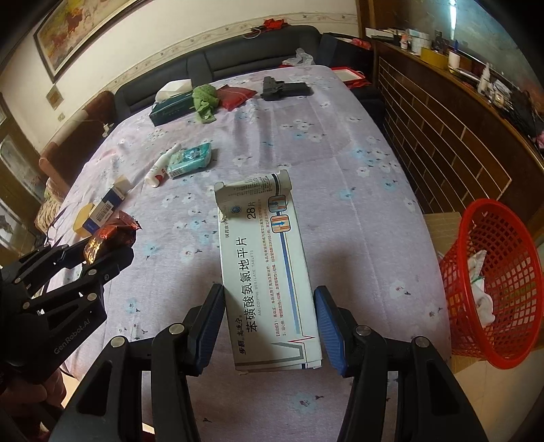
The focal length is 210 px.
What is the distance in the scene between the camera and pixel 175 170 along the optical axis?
0.304 meters

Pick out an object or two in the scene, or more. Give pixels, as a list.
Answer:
- red basket (493, 292)

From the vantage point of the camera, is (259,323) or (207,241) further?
(207,241)

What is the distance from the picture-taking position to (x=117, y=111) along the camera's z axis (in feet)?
4.159

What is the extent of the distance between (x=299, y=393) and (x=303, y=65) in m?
1.420

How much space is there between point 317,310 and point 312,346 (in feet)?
0.066

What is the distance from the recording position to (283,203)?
12.7 centimetres

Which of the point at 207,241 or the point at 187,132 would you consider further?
the point at 187,132

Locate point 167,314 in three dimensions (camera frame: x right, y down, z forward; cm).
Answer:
(-11.4, 9.0, 20.3)

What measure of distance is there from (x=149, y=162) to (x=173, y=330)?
16.57 inches

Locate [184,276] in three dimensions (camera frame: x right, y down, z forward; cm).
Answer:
(-9.7, 4.9, 22.4)

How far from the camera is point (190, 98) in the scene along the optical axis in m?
0.426

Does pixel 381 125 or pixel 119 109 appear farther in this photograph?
pixel 119 109

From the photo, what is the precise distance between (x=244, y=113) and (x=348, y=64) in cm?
105.0

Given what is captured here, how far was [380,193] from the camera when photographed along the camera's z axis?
22.4 cm

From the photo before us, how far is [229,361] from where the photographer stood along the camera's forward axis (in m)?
0.168

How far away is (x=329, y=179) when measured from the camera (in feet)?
0.827

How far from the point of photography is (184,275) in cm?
22.5
